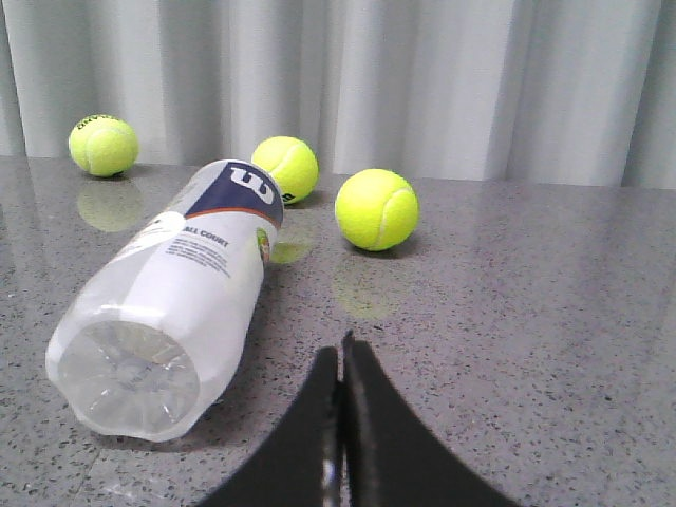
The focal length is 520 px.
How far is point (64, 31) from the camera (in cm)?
60.2
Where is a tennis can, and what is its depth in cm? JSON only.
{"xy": [174, 306], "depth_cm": 20.4}
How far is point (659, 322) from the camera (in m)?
0.35
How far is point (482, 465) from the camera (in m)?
0.22
